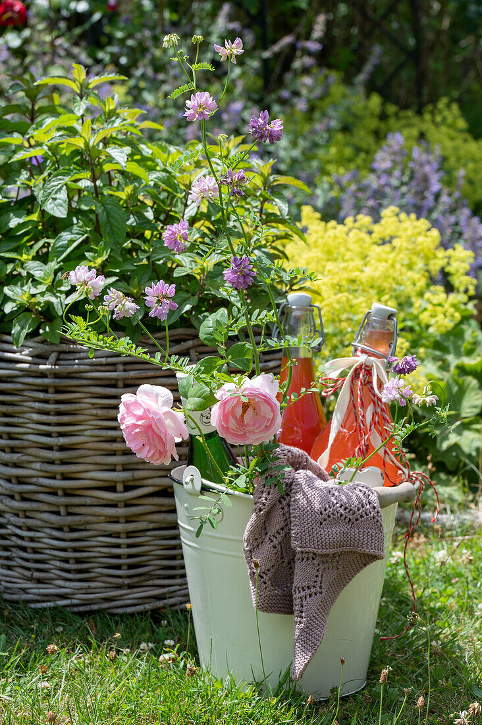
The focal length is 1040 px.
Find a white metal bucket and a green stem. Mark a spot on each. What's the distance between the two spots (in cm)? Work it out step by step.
White metal bucket: at (276, 631), depth ≈ 119.4 cm
Green stem: at (259, 640), depth ≈ 119.1 cm
Gap across the image ≈ 2.2 cm
Depth gap = 119.4 - 119.1 = 0.3 cm
Total distance = sqrt(gap across the image^2 + depth gap^2) = sqrt(2.2^2 + 0.3^2) = 2.2 cm
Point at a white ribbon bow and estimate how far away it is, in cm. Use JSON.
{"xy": [346, 393], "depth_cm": 127.9}
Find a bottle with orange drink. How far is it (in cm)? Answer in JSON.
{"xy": [301, 375], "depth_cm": 131.7}
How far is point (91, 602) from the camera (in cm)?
142.3
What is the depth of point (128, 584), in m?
1.42
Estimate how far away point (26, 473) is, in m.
1.40
